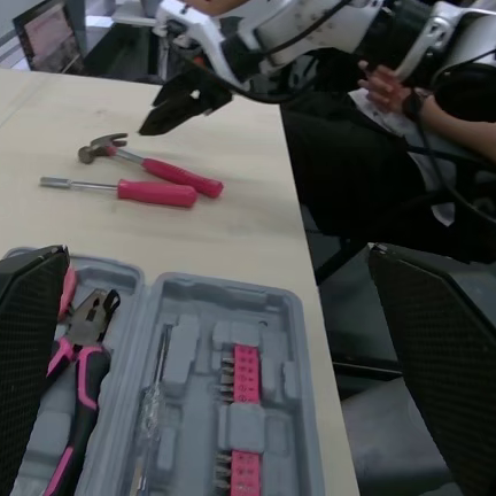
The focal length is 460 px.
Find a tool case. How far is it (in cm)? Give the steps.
Pixel: (209, 427)
Edge pixels: (108, 375), (310, 375)
Size in the image = 310 − 108 = 202 px
True size ≈ 13.4 cm
Depth = focal length × true size ÷ size in the image = 460 × 13.4 ÷ 202 = 30.5 cm
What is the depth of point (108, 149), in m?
0.553
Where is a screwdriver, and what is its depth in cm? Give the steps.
Pixel: (147, 192)
Edge pixels: (41, 179), (196, 197)
Size in the image = √((196 − 41)² + (197 − 179)²) = 156 px
True size ≈ 17.3 cm
Depth = focal length × true size ÷ size in the image = 460 × 17.3 ÷ 156 = 51.0 cm
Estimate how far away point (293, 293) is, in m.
0.363
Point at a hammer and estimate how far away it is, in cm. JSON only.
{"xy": [109, 145], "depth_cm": 55.3}
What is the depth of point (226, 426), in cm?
27.4
